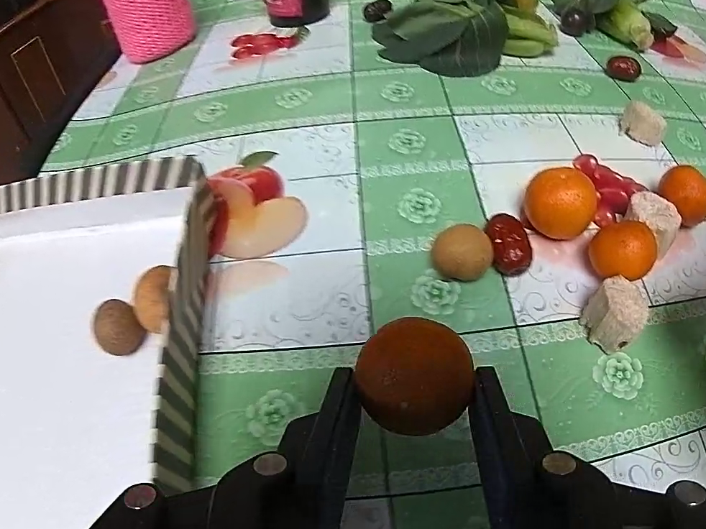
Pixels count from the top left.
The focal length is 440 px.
1. Reading the picture downward from its upper edge, which comes last, the rough brown fruit seen at [416, 369] or the beige round chunk seen at [460, 252]?
The rough brown fruit
2. If the rough brown fruit seen at [416, 369] is ranked as less distant from the camera than the beige round chunk seen at [460, 252], is that ranking correct or wrong?
Correct
